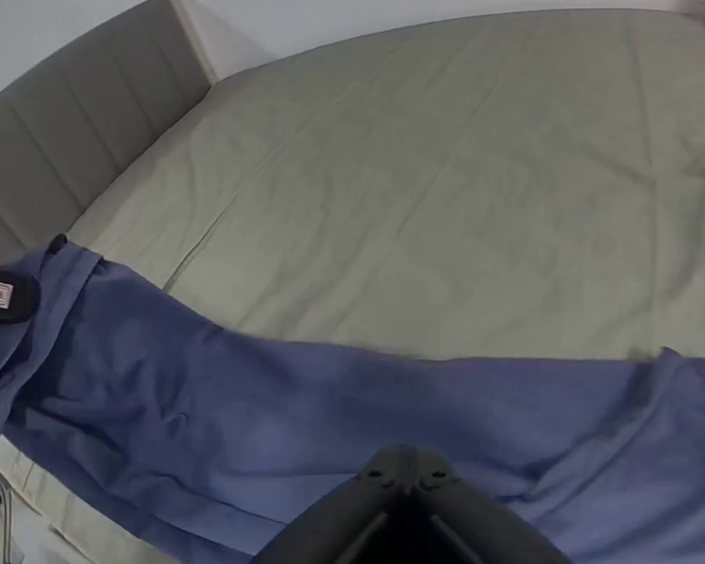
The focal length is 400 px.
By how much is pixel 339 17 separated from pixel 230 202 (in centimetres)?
77.7

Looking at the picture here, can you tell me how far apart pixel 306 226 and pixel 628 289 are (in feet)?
1.017

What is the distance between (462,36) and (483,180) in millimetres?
557

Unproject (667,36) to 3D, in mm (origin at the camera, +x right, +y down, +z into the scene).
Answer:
(595, -489, 516)

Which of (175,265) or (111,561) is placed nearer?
(111,561)

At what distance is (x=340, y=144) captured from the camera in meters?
0.523

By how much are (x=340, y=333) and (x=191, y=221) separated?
1.072 ft

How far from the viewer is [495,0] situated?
807mm

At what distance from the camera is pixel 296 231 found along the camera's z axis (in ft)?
1.376

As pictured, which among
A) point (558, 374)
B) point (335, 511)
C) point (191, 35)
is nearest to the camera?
point (335, 511)

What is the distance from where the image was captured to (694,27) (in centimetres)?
53.5

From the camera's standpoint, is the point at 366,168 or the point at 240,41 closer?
the point at 366,168

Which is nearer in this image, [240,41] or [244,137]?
[244,137]

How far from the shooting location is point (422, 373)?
24.7 centimetres

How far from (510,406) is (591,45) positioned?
0.681 metres

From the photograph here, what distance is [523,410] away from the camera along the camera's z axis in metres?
0.207

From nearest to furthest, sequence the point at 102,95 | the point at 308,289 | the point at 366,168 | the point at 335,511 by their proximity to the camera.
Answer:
the point at 335,511, the point at 308,289, the point at 366,168, the point at 102,95

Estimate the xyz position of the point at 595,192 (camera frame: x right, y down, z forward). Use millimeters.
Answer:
(219, -82, 313)

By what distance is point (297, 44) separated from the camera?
41.59 inches

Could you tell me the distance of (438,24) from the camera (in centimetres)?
85.1

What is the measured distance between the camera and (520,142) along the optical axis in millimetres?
399

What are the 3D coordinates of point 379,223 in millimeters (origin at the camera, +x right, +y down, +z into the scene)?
(25, -56, 381)

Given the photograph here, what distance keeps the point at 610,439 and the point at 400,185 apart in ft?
1.039
